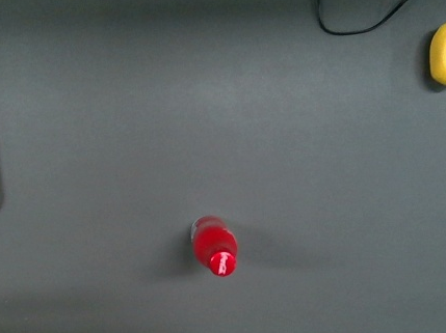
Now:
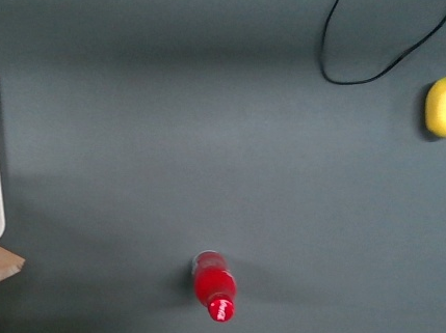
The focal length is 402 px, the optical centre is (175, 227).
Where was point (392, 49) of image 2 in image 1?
out of view
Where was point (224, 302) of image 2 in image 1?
[224, 255]
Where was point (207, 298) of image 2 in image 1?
[207, 253]
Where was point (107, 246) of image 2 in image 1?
[102, 214]
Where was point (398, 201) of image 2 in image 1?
[403, 157]
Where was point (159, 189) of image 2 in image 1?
[154, 152]
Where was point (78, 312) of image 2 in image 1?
[75, 285]
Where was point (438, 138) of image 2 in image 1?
[443, 87]
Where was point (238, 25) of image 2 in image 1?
out of view
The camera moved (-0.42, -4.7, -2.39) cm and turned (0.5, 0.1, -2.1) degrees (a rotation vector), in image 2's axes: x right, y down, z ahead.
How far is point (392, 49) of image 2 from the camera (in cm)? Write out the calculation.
In image 1: out of view, so can't triangulate
Depth by eye ≈ 57.5 cm
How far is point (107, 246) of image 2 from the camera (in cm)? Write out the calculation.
In image 1: (102, 214)
Lens distortion: small
With the camera's turn undone = (102, 214) rotated by (-0.5, -0.1, 2.1) degrees = (102, 215)
Shift in y = 215 - 246 = -31 px
Pixels from centre = 215 - 227 = -12 px
Depth = (focal length × move down - pixels from centre × move ahead) / shift = (402 × (-4.7) - (-12) × (-2.39)) / (-31) = (-1889.4 - 28.68) / (-31) = -1918.08 / (-31) = 61.9 cm
